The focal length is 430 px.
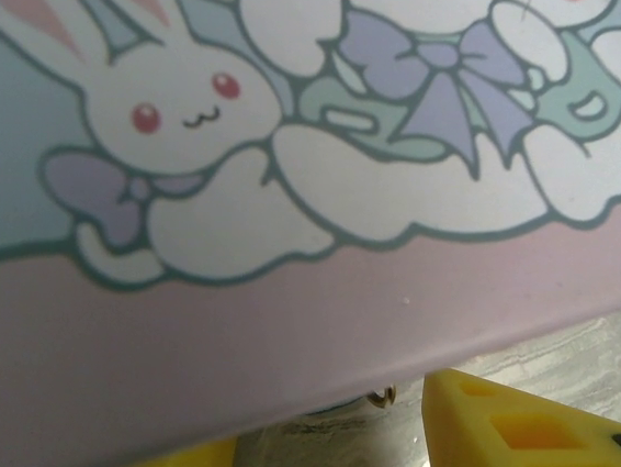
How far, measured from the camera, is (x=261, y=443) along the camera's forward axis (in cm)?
9.7

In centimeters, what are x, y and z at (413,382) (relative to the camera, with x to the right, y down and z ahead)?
(2.7, 3.9, 11.1)

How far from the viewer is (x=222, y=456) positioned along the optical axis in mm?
81

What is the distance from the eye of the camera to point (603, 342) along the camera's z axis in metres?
0.132

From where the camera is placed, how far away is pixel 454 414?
7.1 centimetres

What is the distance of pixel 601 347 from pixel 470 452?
0.096 metres

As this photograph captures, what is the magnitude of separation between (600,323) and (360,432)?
88 millimetres

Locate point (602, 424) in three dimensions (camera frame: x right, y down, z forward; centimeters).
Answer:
(4.5, 2.9, 6.4)

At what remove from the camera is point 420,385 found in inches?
4.39

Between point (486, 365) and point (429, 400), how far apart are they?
0.040m

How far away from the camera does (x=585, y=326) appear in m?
0.132

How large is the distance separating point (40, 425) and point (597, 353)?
147mm

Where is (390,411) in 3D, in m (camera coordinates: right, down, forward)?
(0.020, 0.045, 0.107)

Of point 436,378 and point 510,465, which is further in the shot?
point 436,378

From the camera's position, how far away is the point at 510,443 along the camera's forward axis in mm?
70

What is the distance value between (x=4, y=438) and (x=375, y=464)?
0.084m

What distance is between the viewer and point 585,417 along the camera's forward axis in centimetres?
6.6

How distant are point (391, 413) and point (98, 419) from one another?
0.265ft

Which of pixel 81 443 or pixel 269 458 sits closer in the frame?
pixel 81 443

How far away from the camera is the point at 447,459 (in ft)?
0.249
